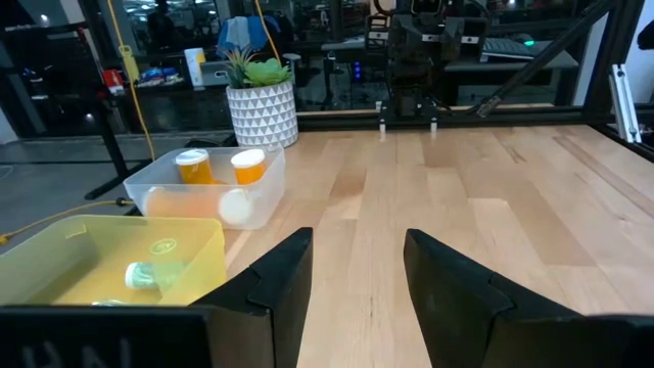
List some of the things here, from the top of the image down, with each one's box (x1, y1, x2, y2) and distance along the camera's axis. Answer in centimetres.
green succulent plant: [223, 48, 255, 89], 63.8 cm
white cylindrical container: [184, 48, 205, 87], 199.3 cm
green succulent plant: [244, 58, 291, 87], 62.5 cm
white patterned plant pot: [227, 81, 298, 147], 63.6 cm
clear plastic bin: [124, 146, 285, 230], 40.5 cm
orange pill bottle: [231, 149, 266, 185], 43.8 cm
orange pill bottle: [175, 149, 216, 184], 46.9 cm
clear plastic bin: [0, 216, 226, 306], 34.9 cm

